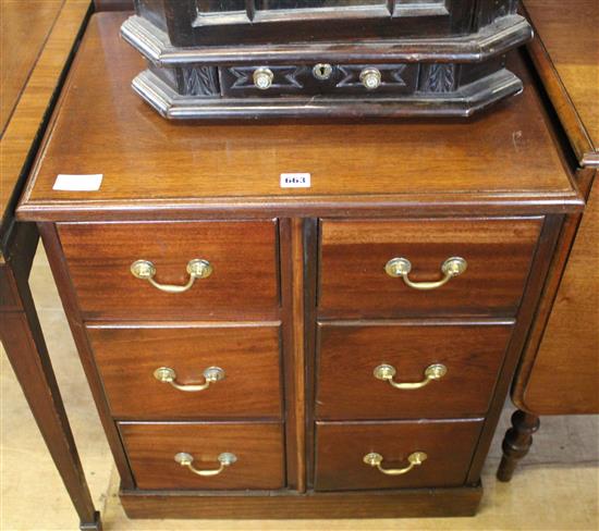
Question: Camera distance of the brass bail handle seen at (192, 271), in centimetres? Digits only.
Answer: 146.8

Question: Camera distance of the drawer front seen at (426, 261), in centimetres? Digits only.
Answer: 147.3

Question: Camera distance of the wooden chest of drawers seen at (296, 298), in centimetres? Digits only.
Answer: 152.0

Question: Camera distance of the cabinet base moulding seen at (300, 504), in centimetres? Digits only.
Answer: 186.4

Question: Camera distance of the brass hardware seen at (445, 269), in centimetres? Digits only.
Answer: 147.4

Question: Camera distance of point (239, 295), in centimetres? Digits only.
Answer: 151.1

